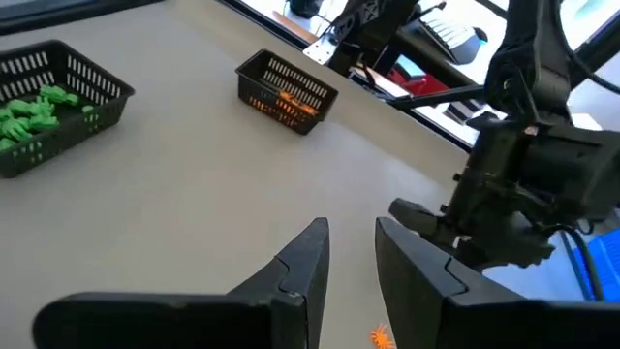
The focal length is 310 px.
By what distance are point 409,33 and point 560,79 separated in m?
0.745

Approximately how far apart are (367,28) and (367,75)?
10.5 centimetres

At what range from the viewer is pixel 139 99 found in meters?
0.418

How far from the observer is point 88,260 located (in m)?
0.274

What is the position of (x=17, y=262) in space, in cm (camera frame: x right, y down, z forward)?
(-23.9, 6.8, 25.2)

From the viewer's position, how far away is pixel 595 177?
245 millimetres

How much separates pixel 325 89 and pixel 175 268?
0.380m

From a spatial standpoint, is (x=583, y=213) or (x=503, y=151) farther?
(x=503, y=151)

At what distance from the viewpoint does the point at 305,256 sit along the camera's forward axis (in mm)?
75

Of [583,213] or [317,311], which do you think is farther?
[583,213]

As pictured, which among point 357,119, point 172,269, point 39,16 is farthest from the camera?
point 357,119

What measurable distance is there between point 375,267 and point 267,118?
0.279 meters

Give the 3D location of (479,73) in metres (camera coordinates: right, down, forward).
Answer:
(0.523, -0.330, 0.980)

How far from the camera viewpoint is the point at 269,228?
1.233ft

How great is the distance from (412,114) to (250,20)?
15.65 inches

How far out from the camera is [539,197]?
0.288 meters

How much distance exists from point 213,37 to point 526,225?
57.8cm

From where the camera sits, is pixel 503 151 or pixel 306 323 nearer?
pixel 306 323

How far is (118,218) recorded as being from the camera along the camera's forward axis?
1.011 ft

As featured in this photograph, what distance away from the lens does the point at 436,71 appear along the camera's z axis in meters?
0.944

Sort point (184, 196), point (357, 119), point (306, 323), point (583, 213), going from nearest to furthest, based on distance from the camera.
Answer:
point (306, 323), point (583, 213), point (184, 196), point (357, 119)

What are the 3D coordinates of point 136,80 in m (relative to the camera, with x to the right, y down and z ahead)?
(-0.248, -0.137, 0.438)

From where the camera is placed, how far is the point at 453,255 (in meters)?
0.332
